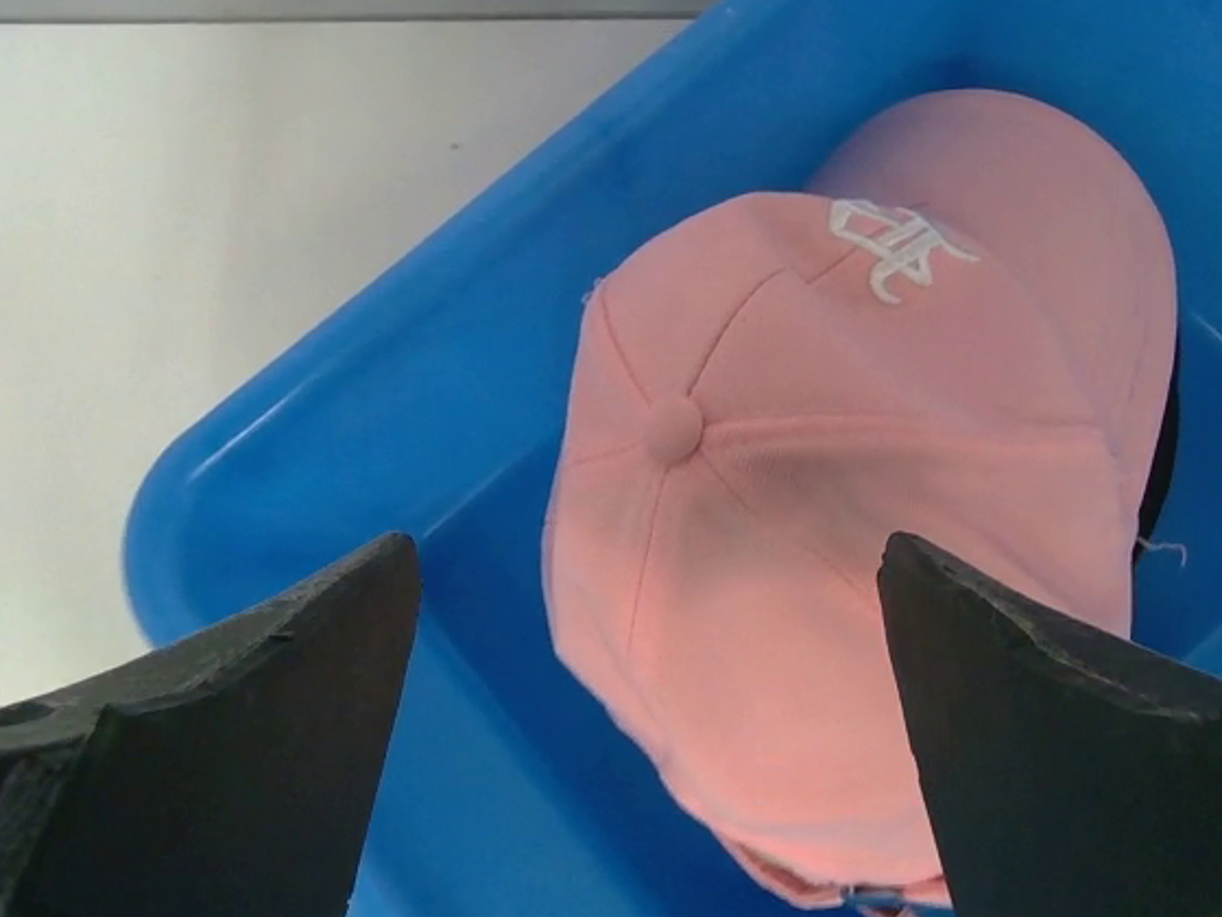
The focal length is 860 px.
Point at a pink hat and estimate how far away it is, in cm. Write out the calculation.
Location: (924, 346)
Edge pixels: (564, 444), (1133, 536)
Apparent span = √((1133 − 564)² + (536 − 444)²) = 576 px
Real span ≈ 14.2 cm
Depth = focal length × real span / apparent span = 860 × 14.2 / 576 = 21.2 cm
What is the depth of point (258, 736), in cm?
8.9
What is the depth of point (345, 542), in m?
0.323
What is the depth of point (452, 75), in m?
0.417
